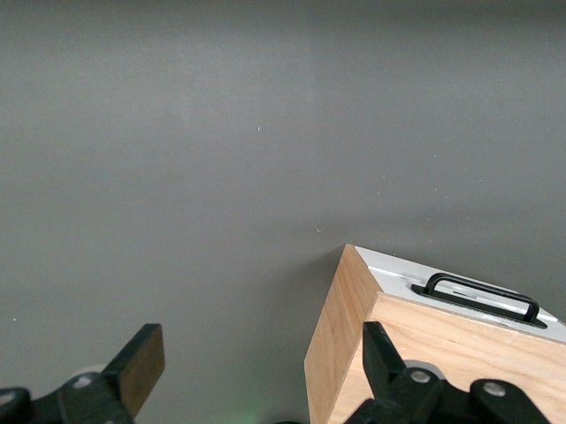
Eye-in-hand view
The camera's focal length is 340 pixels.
> How far does the arm still need to advance before the fingertips are even with the handle? In cm, please.
29.7
> How far is the handle laterally from where the fingertips are? In cm, please.
21.8 to the right
